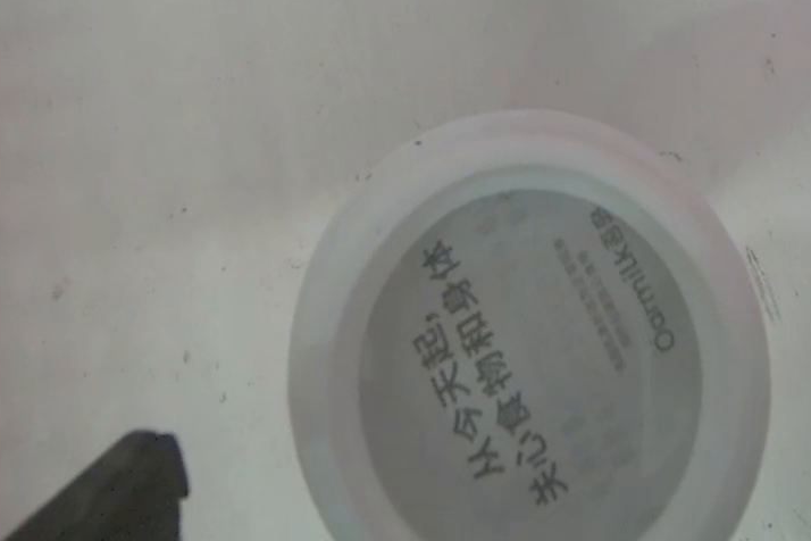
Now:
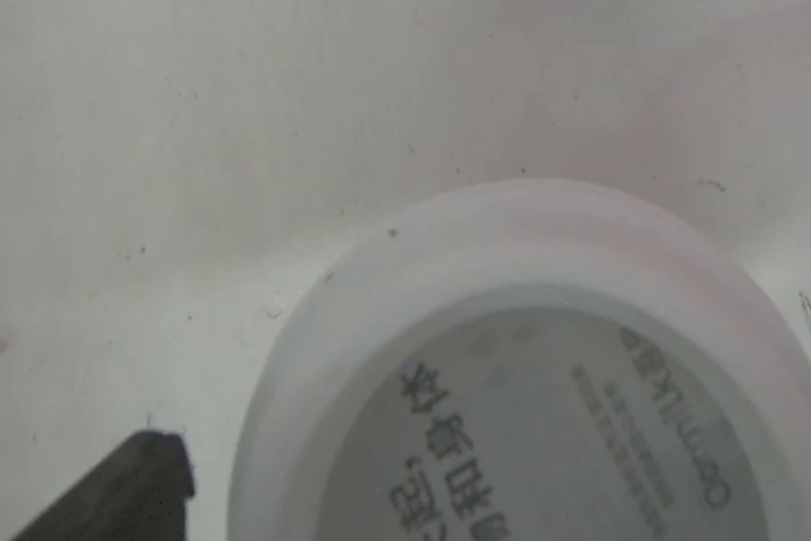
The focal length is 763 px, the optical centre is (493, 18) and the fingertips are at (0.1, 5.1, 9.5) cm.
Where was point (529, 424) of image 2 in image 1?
[521, 283]
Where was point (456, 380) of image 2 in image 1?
[465, 253]
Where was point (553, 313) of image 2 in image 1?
[541, 195]
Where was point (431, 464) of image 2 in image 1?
[445, 317]
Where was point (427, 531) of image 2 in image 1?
[442, 368]
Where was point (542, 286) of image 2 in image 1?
[533, 169]
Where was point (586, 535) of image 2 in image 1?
[564, 366]
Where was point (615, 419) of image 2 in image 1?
[586, 279]
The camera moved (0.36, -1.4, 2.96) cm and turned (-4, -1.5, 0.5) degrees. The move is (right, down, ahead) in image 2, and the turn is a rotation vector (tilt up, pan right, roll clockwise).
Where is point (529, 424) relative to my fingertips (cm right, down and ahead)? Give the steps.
Same point in image 1: (521, 283)
Lens distortion: small
Without the rotation = (521, 283) rotated by (4, 1.5, -0.5) degrees = (542, 225)
Shift in y = 225 - 424 = -199 px
Pixels from centre = 225 - 18 = 207 px
Depth = (focal length × move down - pixels from centre × move ahead) / shift = (763 × (-1.4) - 207 × 2.96) / (-199) = (-1068.2 - 612.72) / (-199) = -1680.92 / (-199) = 8.4 cm
Right of the camera ≈ 0.4 cm
Down from the camera ≈ 4.2 cm
From the fingertips = (right, down, depth) - fingertips = (0.4, 4.2, 8.4) - (0.1, 5.1, 9.5) = (0.3, -0.9, -1.1) cm
Between the fingers? maybe
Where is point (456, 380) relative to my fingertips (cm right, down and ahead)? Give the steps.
Same point in image 1: (465, 253)
Lens distortion: small
Without the rotation = (465, 253) rotated by (4, 1.5, -0.5) degrees = (487, 196)
Shift in y = 196 - 380 = -184 px
Pixels from centre = 196 - 18 = 178 px
Depth = (focal length × move down - pixels from centre × move ahead) / shift = (763 × (-1.4) - 178 × 2.96) / (-184) = (-1068.2 - 526.88) / (-184) = -1595.08 / (-184) = 8.7 cm
Right of the camera ≈ -0.4 cm
Down from the camera ≈ 3.9 cm
From the fingertips = (right, down, depth) - fingertips = (-0.4, 3.9, 8.7) - (0.1, 5.1, 9.5) = (-0.5, -1.2, -0.8) cm
Between the fingers? maybe
